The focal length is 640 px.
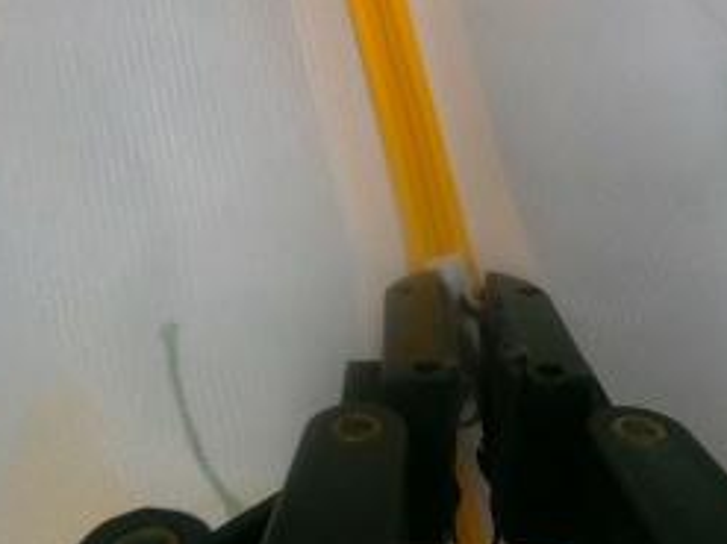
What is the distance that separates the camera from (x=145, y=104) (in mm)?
116

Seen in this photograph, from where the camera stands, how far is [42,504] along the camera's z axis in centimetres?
10.0

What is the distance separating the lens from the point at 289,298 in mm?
103

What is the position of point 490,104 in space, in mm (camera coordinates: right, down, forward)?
(23, -30, 115)

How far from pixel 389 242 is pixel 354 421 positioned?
1.61 inches

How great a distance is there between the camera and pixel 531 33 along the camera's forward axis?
12.0 cm

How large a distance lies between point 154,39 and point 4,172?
0.04m

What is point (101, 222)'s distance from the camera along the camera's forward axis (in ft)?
0.33

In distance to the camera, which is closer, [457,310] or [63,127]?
[457,310]

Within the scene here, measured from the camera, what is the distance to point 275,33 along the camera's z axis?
10.7cm

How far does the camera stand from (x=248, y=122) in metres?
0.10

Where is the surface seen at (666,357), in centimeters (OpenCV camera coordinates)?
(5.1, 1.4, 10.4)

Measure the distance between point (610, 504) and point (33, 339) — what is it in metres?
0.09

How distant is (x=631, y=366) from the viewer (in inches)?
3.89

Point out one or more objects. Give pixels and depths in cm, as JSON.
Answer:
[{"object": "zipper", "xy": [398, 95], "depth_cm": 10.4}]

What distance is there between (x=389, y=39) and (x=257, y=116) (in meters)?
0.03
